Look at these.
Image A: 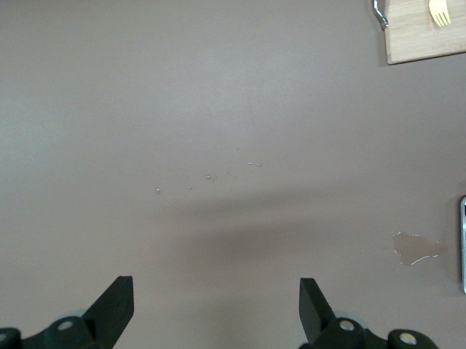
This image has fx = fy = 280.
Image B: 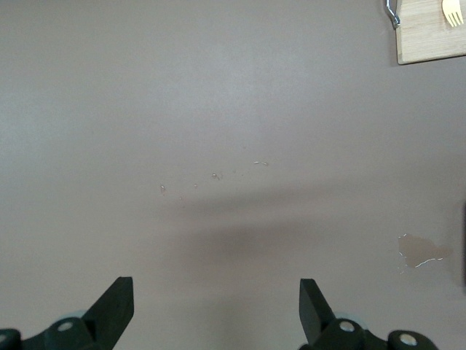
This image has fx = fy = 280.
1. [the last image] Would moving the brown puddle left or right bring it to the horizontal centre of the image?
left
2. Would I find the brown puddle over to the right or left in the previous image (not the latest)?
right
